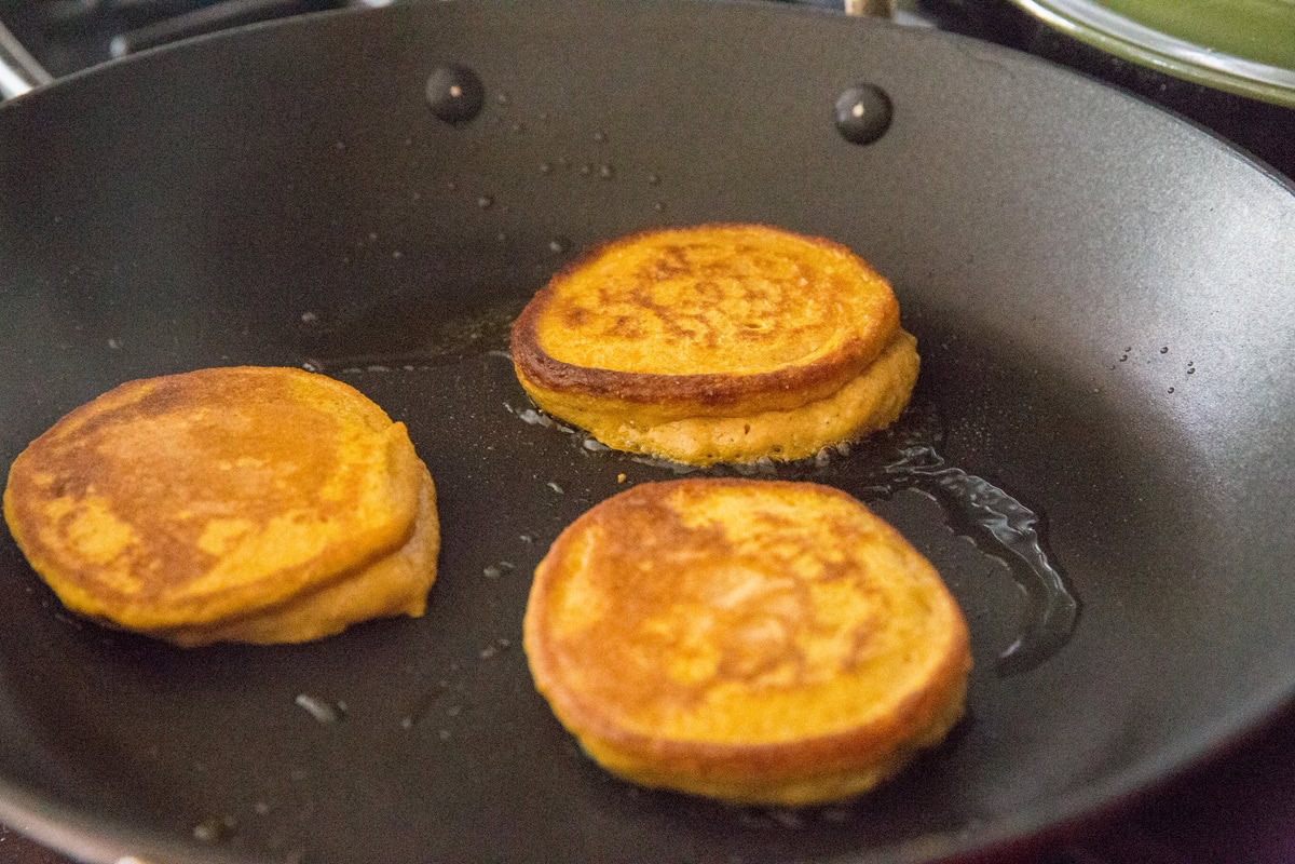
[INFO] the pancake at pixel 746,638 grasp width: 0.088 m
[INFO] camera-to-pancake at pixel 746,638 distance: 0.349 m
